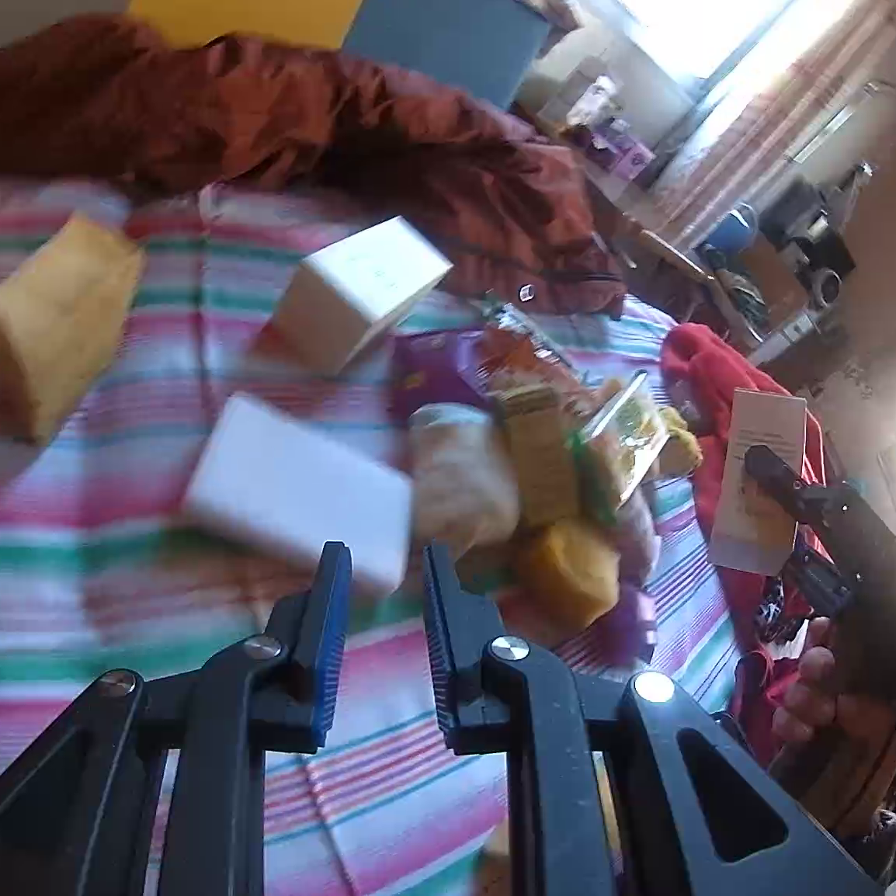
From the camera's view, relative to the dark red cloth at (89, 98), the plain white box at (279, 487) is on the right.
Along the image's vertical axis, the plain white box at (279, 487) is displaced from the dark red cloth at (89, 98) in this direction: down.
